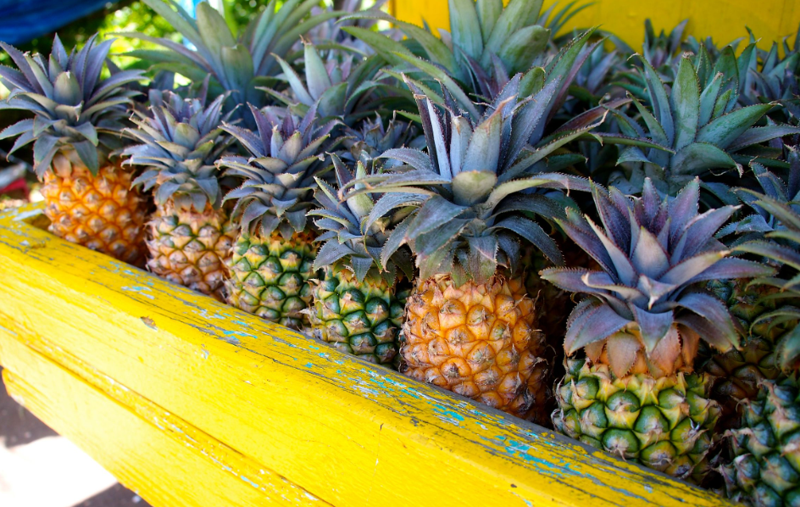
**Question:** Wider than 3.6 in? I mean the green unripe pineapple at (x=647, y=329). Yes or no?
**Answer:** Yes.

**Question:** Check whether the pineapple crown at (x=470, y=189) measures more than 20 in from side to side. Yes or no?
**Answer:** No.

